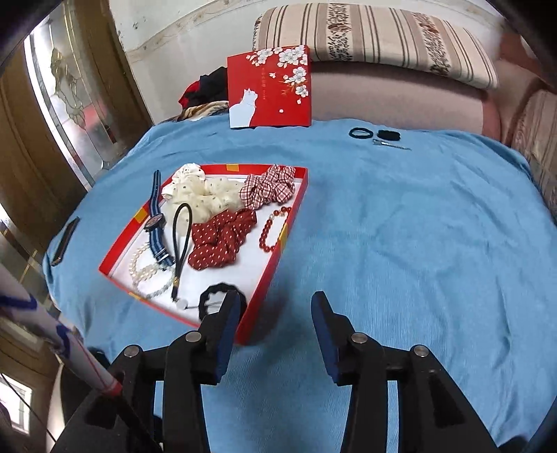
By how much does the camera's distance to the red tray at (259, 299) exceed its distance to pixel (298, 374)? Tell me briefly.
The range offset of the red tray at (259, 299) beyond pixel (298, 374) is 4.5 cm.
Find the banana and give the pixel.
I can't tell, because I don't see any banana.
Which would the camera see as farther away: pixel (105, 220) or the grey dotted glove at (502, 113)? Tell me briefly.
I don't see a grey dotted glove.
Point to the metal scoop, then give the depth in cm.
I don't see a metal scoop.
